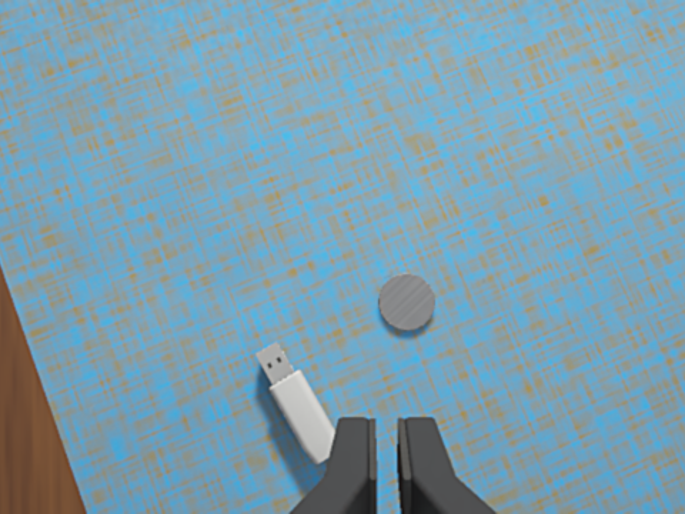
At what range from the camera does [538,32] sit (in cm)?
23.7

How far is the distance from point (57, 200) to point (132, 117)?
39mm

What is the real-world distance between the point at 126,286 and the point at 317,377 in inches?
2.92

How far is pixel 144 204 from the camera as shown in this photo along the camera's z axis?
22.4cm

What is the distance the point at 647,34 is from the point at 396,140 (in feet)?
0.355

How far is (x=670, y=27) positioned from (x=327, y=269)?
0.164 metres

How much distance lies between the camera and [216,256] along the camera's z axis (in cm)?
22.2

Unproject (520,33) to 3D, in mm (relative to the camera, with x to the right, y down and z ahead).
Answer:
(68, -86, 236)

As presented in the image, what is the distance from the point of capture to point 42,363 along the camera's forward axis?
215 mm

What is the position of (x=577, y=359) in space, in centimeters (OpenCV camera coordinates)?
(8.4, 3.7, 21.9)

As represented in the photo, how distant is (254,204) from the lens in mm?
225

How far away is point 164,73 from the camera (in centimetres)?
23.1

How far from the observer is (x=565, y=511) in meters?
0.212

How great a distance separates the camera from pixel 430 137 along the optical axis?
0.754 feet

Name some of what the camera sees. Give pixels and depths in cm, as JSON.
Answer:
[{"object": "plug", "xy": [297, 404], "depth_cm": 20.4}, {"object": "coin", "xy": [406, 301], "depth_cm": 21.9}]
